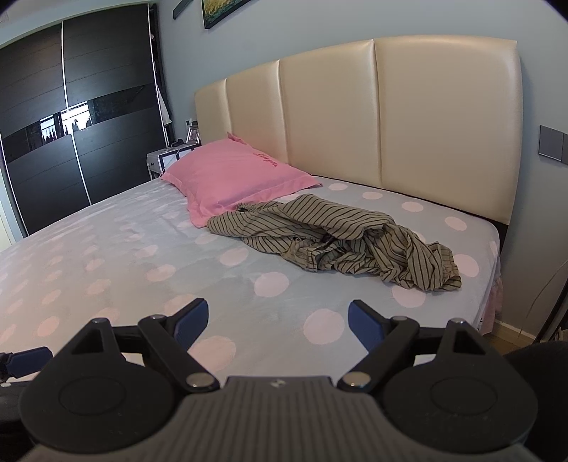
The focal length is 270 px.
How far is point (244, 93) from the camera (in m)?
1.27
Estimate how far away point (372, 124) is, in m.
0.81
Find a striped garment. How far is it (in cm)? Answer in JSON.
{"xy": [340, 241], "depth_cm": 51.8}
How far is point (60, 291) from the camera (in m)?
0.54
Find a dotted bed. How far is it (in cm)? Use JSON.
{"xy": [141, 256], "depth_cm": 67.2}
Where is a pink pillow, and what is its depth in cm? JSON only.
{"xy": [234, 177], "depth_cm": 93.9}
